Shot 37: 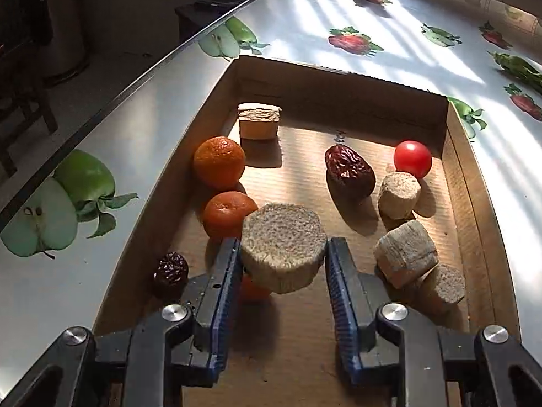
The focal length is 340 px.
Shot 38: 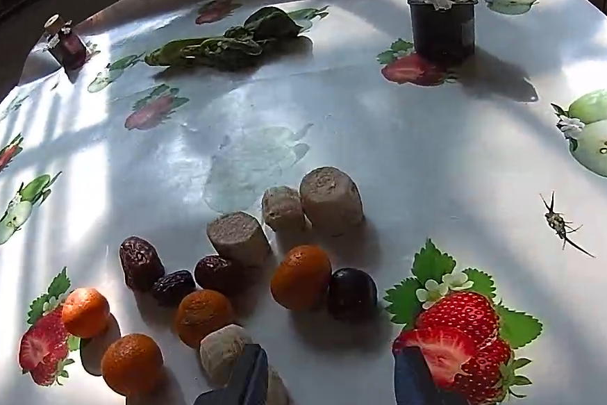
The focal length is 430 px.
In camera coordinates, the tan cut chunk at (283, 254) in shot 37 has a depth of 11 cm.
